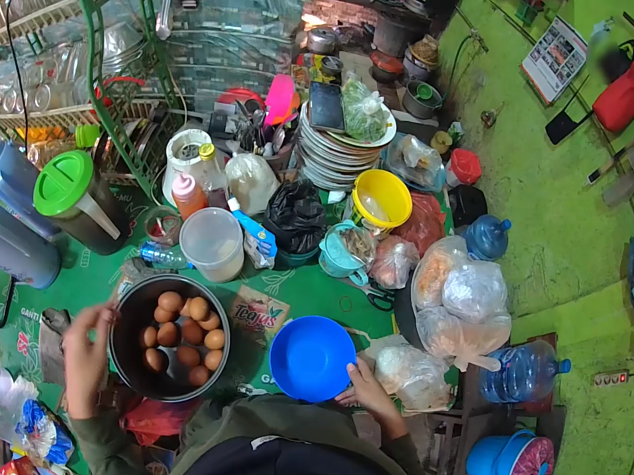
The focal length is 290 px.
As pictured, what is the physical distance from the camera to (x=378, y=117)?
23.87 inches

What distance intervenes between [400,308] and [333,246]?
21.4 cm

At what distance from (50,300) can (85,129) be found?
0.479m

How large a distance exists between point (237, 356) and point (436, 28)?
2.981 meters

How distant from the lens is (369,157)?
2.182ft

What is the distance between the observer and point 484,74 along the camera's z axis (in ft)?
5.373

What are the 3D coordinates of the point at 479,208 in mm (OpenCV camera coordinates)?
(979, -177, 1563)

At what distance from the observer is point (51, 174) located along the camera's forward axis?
0.400 m

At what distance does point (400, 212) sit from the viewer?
2.153 feet

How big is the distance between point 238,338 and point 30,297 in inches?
24.47

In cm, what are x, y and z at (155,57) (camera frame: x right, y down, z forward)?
(-35.6, -42.6, 50.8)

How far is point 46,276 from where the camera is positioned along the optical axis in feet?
1.628

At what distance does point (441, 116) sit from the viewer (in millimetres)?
2320

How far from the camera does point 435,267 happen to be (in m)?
0.548

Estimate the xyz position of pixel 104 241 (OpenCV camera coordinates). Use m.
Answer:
(-0.482, 0.005, 0.543)

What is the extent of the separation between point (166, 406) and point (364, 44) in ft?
10.188

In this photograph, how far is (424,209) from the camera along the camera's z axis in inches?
29.01

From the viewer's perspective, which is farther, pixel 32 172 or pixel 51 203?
pixel 32 172

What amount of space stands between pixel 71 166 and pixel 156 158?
10.12 inches
